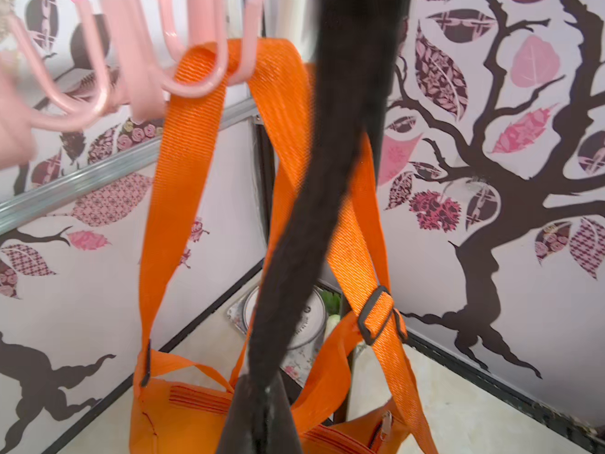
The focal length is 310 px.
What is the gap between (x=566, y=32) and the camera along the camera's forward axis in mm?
419

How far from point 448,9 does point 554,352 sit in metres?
0.566

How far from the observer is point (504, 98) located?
480 millimetres

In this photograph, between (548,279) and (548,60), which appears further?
(548,279)

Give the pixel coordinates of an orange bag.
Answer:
(190, 440)

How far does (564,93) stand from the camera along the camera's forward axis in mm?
445

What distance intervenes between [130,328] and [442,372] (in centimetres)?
65.2

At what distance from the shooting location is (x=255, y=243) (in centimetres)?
90.7

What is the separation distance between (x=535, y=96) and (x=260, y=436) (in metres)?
0.544

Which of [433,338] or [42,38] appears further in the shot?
[433,338]

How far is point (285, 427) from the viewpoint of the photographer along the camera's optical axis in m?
0.071

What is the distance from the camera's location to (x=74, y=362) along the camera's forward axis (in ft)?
1.749

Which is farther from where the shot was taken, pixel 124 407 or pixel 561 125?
pixel 124 407

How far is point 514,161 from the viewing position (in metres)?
0.509

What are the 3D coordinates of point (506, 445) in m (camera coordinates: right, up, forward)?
(0.328, -0.337, 0.576)

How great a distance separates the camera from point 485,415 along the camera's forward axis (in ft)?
2.001

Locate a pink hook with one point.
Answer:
[193,90]

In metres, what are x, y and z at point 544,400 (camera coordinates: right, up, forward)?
(0.454, -0.313, 0.680)

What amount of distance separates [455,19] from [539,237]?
0.333 metres
